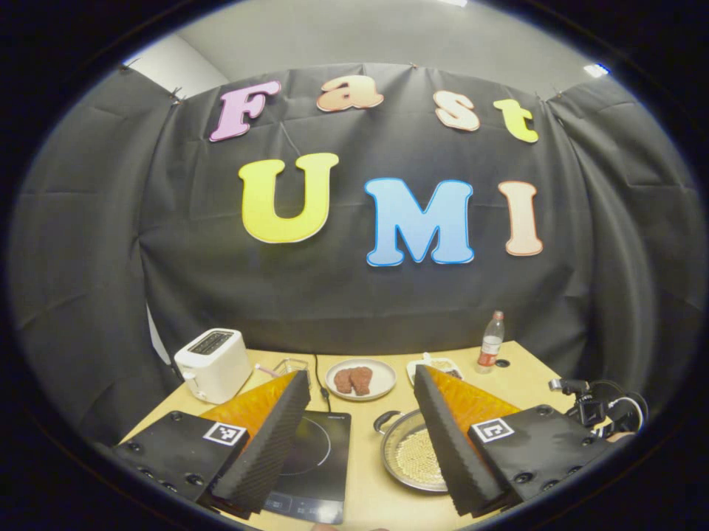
> The point at [168, 344] is how far from the point at [468, 189]? Use inches.
61.5 inches
> Locate the white toaster and estimate the distance from the camera (inches).
[215, 363], 19.8 inches
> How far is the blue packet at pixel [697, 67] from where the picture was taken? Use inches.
blue packet not found
